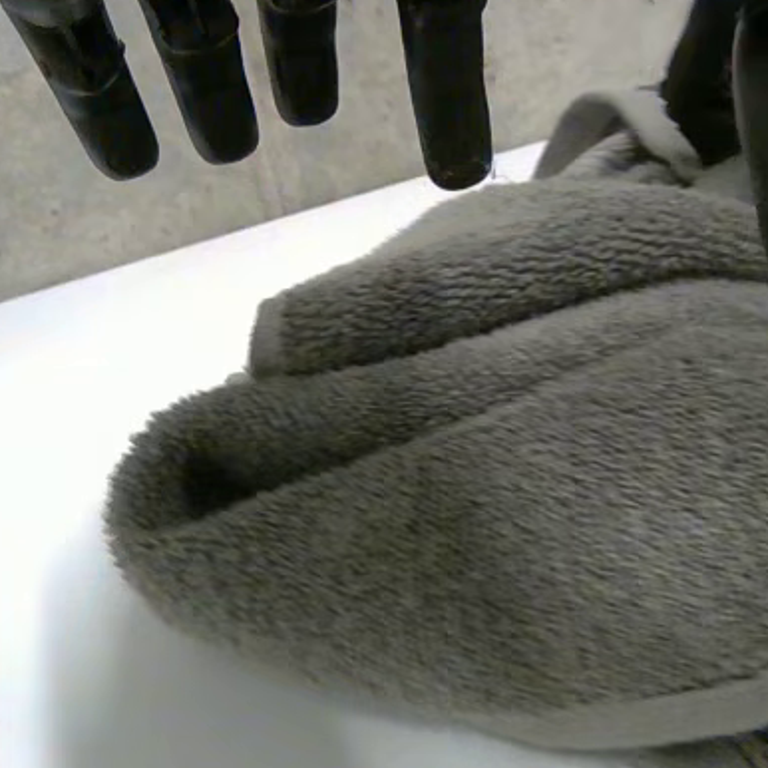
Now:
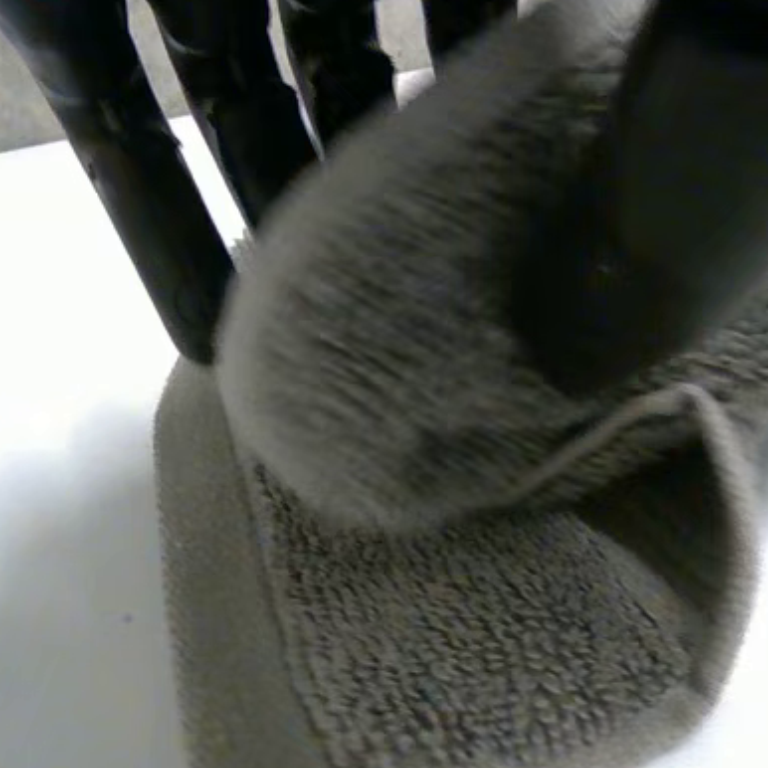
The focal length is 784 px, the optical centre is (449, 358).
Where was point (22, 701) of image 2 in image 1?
[443, 739]
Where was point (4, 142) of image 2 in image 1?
[306, 201]
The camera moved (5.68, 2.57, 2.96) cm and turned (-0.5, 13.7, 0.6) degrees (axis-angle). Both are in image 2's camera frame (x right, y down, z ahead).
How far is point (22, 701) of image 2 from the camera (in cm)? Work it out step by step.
Match in image 1: (443, 739)
Lens distortion: small
Corrected for the turn = (443, 739) rotated by (0.5, -13.7, -0.6) degrees = (256, 743)
Parallax in x = 256 - 22 = 234 px
Pixels from centre = 256 - 449 = -193 px
Depth = (focal length · move right - pixels from centre · move ahead) / parallax = (784 · 5.68 - (-193) · 2.96) / 234 = (4453.12 - (-571.28)) / 234 = 5024.4 / 234 = 21.5 cm
